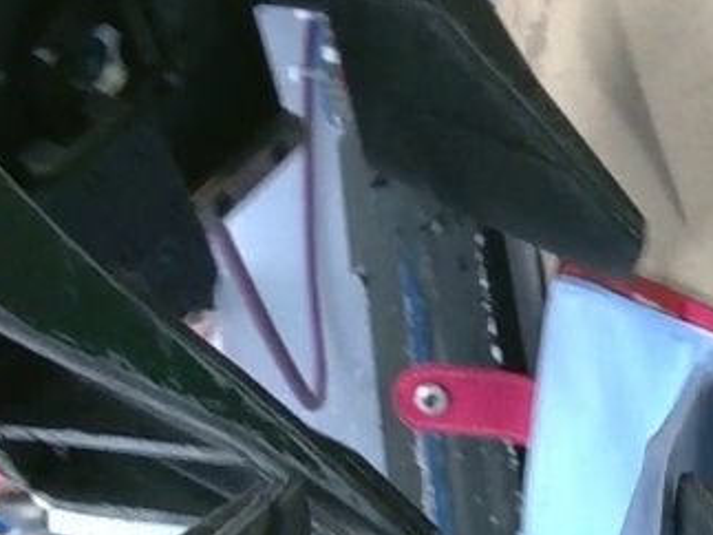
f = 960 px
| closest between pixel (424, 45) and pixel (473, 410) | pixel (424, 45) |
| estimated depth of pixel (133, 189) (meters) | 0.19 |
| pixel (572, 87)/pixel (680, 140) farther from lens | pixel (572, 87) |
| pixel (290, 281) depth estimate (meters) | 0.56 |
